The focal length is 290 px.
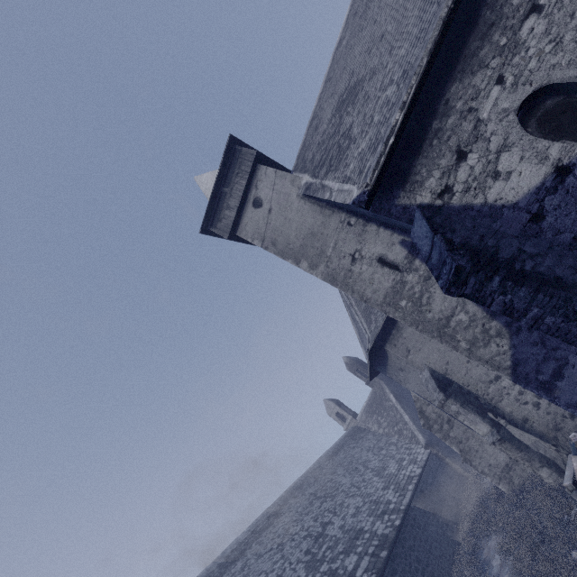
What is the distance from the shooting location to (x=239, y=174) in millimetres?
12227

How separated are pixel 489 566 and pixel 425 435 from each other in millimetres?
10512

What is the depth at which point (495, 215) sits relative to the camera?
16.9 feet

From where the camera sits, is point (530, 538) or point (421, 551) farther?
point (421, 551)

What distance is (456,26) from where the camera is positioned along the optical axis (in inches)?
217

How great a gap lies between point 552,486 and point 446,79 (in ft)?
39.2

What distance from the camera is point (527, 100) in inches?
198

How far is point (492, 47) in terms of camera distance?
5.18 m

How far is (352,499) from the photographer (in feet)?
55.6

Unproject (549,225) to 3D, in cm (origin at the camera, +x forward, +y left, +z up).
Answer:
(471, -427, 102)

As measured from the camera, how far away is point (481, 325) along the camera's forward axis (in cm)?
722

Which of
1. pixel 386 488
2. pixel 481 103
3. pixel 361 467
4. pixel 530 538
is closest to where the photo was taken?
pixel 481 103

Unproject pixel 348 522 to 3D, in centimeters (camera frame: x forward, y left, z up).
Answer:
(1497, -311, -1214)

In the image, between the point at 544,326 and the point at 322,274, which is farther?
the point at 322,274

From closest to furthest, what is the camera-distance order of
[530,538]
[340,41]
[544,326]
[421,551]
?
[544,326]
[530,538]
[340,41]
[421,551]

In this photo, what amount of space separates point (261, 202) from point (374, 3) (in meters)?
7.16

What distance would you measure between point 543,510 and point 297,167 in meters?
14.4

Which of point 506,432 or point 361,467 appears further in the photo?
point 361,467

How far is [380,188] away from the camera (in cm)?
635

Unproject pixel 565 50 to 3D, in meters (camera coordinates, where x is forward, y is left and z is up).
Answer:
(4.61, -4.43, 3.81)

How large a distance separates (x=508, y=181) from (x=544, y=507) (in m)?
10.3

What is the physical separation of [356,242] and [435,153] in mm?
3801

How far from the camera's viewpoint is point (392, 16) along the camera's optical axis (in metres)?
7.58
